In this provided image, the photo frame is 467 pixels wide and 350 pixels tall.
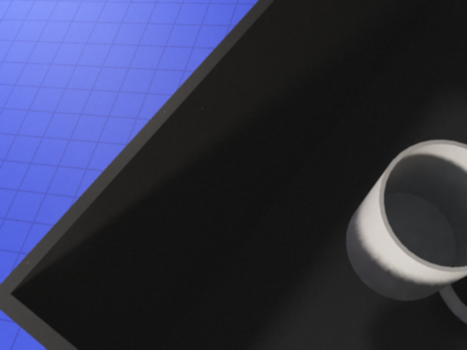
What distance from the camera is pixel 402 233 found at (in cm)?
56.3

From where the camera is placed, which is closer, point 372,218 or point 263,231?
point 372,218

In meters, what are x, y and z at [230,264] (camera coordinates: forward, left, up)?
(0.695, 0.003, -0.086)

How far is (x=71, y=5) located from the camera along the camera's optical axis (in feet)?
3.175

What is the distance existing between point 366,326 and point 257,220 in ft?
0.493

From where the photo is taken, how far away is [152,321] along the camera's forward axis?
0.635m

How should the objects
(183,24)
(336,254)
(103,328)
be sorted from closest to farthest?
(103,328) → (336,254) → (183,24)

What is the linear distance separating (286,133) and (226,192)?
0.088 metres

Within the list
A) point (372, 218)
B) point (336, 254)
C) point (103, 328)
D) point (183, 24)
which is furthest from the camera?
point (183, 24)

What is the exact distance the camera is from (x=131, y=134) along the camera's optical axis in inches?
32.22

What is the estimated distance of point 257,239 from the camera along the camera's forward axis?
703 millimetres

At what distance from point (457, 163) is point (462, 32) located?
33.8 cm

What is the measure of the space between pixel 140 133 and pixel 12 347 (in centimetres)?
30.7

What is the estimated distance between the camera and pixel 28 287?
485 millimetres

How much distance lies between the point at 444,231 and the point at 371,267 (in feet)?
0.279

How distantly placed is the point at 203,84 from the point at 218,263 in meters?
0.209

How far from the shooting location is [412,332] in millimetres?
619

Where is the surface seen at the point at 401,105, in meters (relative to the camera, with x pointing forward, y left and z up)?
(0.750, -0.175, 0.073)

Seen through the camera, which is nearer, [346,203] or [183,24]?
[346,203]

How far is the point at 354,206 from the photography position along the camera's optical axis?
698 millimetres

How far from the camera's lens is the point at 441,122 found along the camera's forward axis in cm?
72.7

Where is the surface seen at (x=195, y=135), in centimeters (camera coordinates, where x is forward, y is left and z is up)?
(56.3, 2.9, 3.1)

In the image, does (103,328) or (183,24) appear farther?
(183,24)
